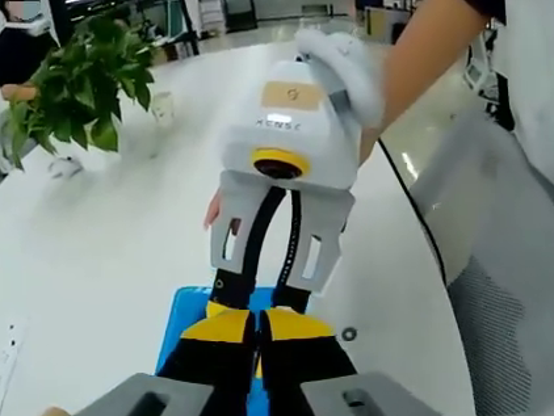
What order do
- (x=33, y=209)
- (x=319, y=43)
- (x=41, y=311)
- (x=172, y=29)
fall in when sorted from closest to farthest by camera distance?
1. (x=319, y=43)
2. (x=41, y=311)
3. (x=33, y=209)
4. (x=172, y=29)

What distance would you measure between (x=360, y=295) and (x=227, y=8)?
253.52 inches

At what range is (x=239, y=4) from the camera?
15.652 feet

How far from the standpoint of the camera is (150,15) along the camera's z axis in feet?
13.429

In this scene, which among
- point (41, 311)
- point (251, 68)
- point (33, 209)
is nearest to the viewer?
point (41, 311)

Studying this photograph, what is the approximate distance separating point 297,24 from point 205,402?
6.299 metres

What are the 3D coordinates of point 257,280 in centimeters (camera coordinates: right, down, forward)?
(-2.2, 8.7, 32.6)

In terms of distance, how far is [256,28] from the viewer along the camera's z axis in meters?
5.139

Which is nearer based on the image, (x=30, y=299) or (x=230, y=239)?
(x=230, y=239)

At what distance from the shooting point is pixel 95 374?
0.748 feet

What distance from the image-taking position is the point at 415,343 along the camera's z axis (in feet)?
0.789

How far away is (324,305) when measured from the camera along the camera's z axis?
29.3 centimetres

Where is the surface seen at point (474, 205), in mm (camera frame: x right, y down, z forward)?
(264, 3, 301)

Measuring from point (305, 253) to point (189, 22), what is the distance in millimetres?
1741

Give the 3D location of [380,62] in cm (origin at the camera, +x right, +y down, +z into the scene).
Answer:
(5.3, -7.1, 11.7)

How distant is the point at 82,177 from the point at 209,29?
617.8 cm

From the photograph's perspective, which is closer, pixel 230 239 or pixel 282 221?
pixel 230 239

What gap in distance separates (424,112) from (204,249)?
8.533ft

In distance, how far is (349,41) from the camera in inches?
4.36

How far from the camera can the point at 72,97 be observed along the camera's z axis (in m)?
0.363

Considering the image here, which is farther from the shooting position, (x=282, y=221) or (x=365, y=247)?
(x=282, y=221)

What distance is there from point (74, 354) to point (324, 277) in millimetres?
326

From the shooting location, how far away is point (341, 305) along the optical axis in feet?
0.949
